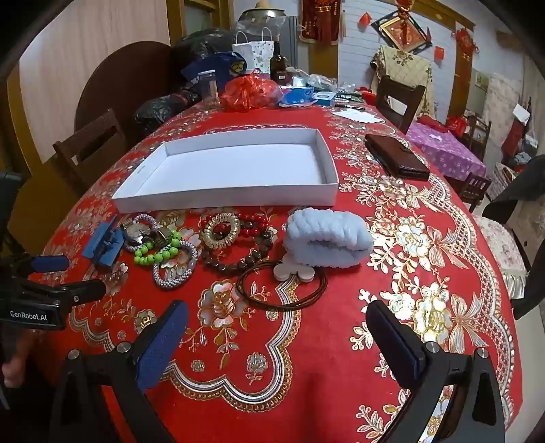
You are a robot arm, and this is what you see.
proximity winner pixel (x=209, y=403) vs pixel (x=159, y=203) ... Pixel (x=209, y=403)
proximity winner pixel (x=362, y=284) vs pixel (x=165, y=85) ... Pixel (x=362, y=284)
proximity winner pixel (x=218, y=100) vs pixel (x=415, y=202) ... Pixel (x=415, y=202)
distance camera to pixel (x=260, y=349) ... 14.9 centimeters
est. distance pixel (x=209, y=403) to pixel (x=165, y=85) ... 166.7 centimeters
